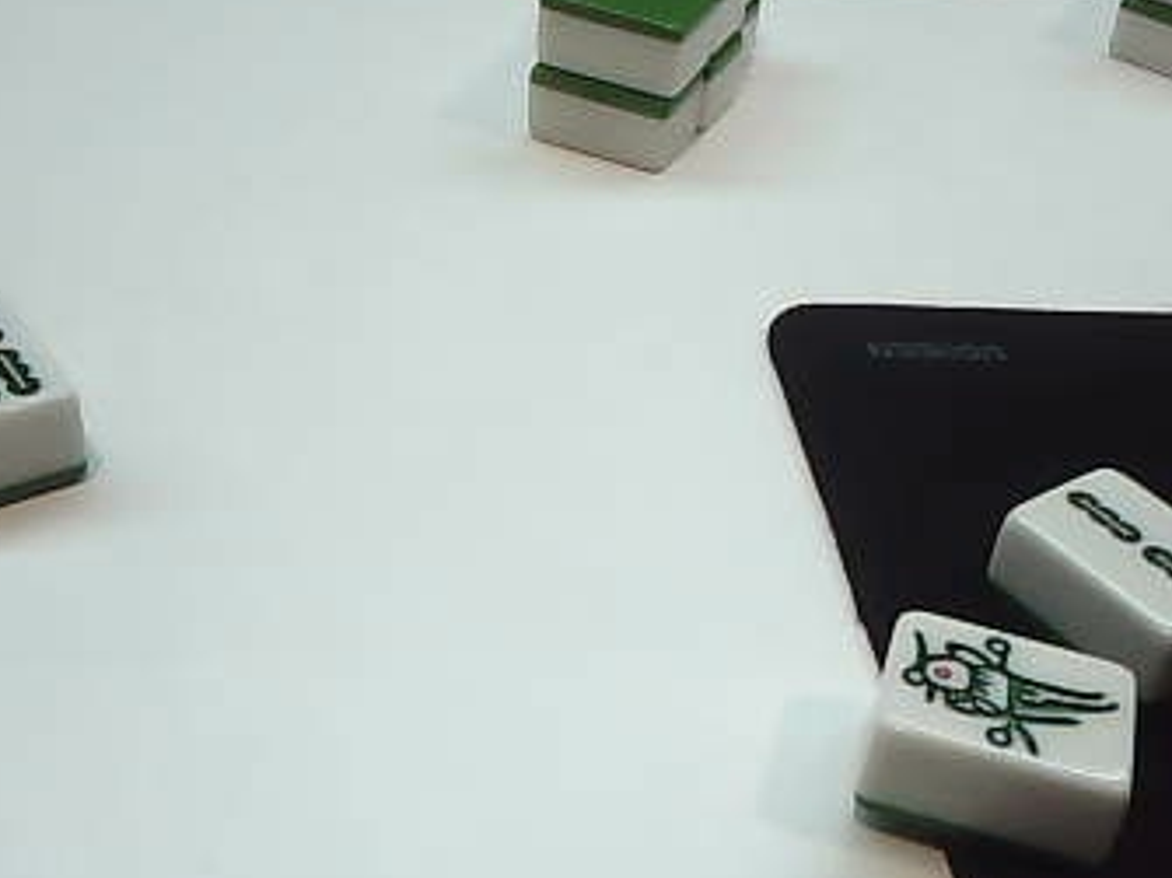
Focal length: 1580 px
- Can you estimate how wide the bird tile actually is, in centimetres? Tell me briefly.
- About 4.3 centimeters.
- Could you estimate how far the bird tile is from the camera, in centimetres? Tell me briefly.
- The camera is 26.3 centimeters from the bird tile.
